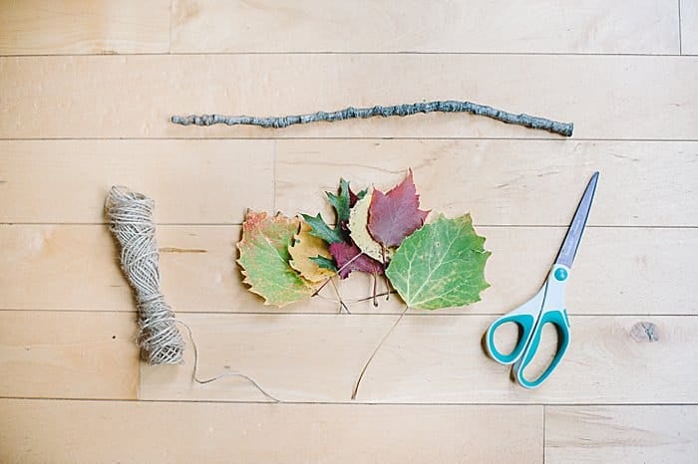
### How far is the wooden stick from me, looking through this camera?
887 mm.

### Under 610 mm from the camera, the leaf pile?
No.

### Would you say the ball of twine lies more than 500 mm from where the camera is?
Yes.

